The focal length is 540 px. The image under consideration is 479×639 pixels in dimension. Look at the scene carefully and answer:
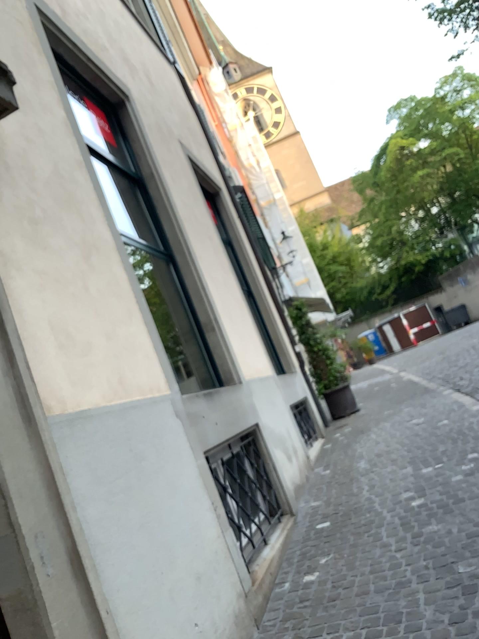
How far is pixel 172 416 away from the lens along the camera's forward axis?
318 cm

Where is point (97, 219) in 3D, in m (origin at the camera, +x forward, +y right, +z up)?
(3.38, -0.89, 0.61)

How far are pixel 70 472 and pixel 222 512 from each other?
1.53 meters

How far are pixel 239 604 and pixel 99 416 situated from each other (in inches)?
55.6

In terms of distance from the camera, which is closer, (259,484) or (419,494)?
(419,494)

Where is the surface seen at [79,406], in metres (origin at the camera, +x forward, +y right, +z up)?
(2.36, -0.70, -0.39)

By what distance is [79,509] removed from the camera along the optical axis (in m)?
2.05

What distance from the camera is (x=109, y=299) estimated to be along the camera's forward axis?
3.11 metres

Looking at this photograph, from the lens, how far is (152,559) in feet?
7.83

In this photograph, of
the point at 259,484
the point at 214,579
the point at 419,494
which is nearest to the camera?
the point at 214,579

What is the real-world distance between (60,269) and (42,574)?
144 cm

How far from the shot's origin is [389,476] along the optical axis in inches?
185

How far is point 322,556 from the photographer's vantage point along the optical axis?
12.0 ft

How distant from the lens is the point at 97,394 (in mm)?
2537

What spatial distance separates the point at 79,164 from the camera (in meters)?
3.45

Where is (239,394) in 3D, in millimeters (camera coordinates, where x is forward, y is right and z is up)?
(4629, -7, -656)

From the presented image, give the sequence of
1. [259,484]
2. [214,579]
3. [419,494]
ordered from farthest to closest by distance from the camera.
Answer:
[259,484]
[419,494]
[214,579]

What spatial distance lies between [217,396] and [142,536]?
1.91 metres

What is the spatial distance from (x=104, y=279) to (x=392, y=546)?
2399 millimetres

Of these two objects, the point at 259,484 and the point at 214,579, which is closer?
the point at 214,579

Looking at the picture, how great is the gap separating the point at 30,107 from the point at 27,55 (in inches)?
23.3

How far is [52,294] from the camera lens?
2543mm
